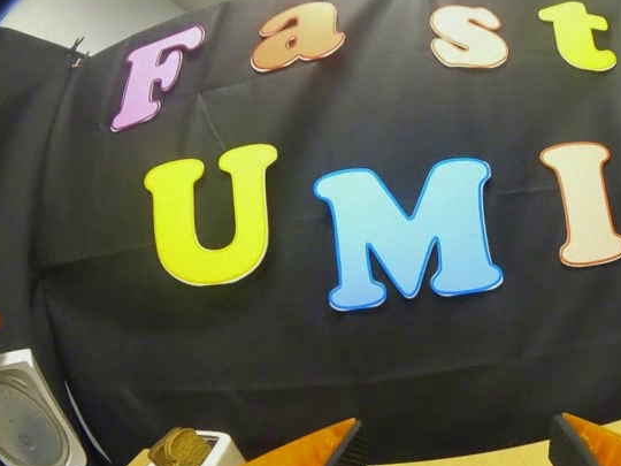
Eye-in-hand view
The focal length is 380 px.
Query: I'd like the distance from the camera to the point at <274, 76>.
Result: 79.8 cm, roughly.
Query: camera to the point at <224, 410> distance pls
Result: Approximately 75.3 cm.
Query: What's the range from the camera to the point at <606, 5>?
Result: I'd estimate 64.1 cm.
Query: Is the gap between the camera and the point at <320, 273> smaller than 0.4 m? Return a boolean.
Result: False
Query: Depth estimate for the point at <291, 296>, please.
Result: Somewhere near 73.5 cm.
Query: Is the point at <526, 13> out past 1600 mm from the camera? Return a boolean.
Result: False
